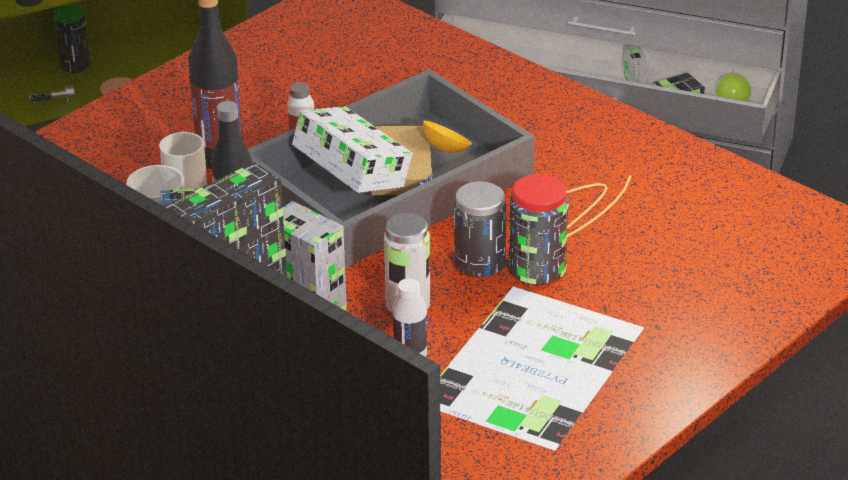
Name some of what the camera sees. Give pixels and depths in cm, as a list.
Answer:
- jar (480, 229): 316.5 cm

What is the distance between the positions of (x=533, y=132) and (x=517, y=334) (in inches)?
20.73

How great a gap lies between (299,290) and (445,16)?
2299 mm

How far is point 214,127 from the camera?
341.3 cm

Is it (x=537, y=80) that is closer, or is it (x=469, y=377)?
(x=469, y=377)

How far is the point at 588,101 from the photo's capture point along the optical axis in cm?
361.1

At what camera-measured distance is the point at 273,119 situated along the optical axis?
3578mm

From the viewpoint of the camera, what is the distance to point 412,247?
10.077ft

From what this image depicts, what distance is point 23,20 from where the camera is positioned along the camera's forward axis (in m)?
5.05

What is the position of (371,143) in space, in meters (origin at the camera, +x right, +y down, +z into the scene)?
(-0.080, -0.147, 3.316)

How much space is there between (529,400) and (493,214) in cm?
31.0

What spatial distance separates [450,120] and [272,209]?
626 millimetres

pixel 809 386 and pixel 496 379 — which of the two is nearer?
pixel 496 379

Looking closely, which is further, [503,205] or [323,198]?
[323,198]

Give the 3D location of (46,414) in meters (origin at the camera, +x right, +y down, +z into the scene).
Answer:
(-0.535, 0.247, 3.075)

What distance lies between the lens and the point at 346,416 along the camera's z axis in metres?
2.53

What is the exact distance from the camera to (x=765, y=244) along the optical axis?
10.773 ft

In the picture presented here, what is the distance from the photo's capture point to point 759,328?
3120mm
